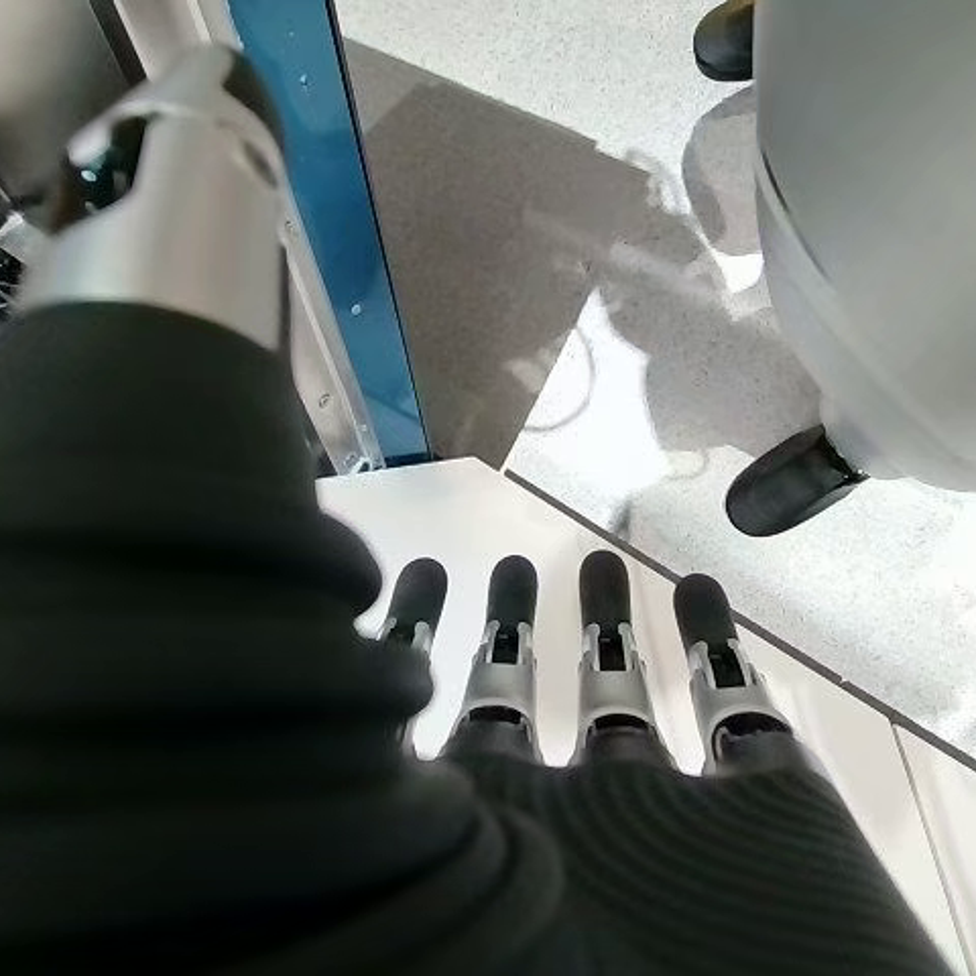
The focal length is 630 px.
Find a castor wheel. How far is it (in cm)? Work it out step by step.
Location: (802, 476)
Edge pixels: (768, 454), (810, 517)
Size in the image = sqrt((810 - 768)^2 + (517 - 454)^2) = 76 px
True size ≈ 6.2 cm
Distance = focal length * true size / size in the image = 630 * 6.2 / 76 = 51.4 cm
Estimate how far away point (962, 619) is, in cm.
53.7
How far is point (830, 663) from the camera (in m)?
0.569
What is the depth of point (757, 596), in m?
0.588
